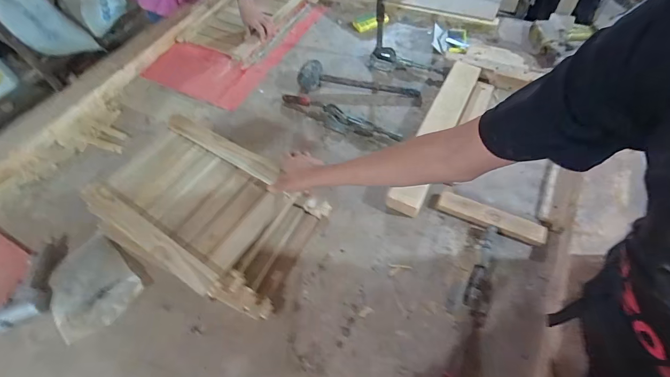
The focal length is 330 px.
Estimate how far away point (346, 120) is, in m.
0.941
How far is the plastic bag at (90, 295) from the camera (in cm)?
73.3
